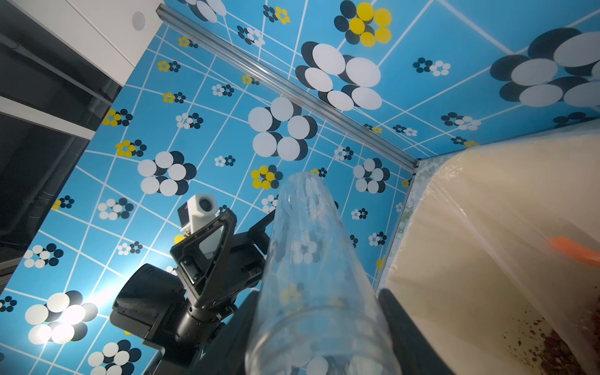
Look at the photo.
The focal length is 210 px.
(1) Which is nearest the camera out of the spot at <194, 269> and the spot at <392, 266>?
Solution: Between the spot at <194, 269> and the spot at <392, 266>, the one more in the foreground is the spot at <194, 269>.
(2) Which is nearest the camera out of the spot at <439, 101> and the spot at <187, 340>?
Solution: Between the spot at <439, 101> and the spot at <187, 340>, the one more in the foreground is the spot at <187, 340>.
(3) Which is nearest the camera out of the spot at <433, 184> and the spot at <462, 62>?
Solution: Between the spot at <433, 184> and the spot at <462, 62>, the one more in the foreground is the spot at <433, 184>.
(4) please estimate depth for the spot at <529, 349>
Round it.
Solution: The camera sees the spot at <529, 349> at a depth of 0.30 metres.
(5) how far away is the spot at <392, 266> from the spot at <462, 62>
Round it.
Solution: The segment joining the spot at <462, 62> and the spot at <392, 266> has a length of 0.39 metres.
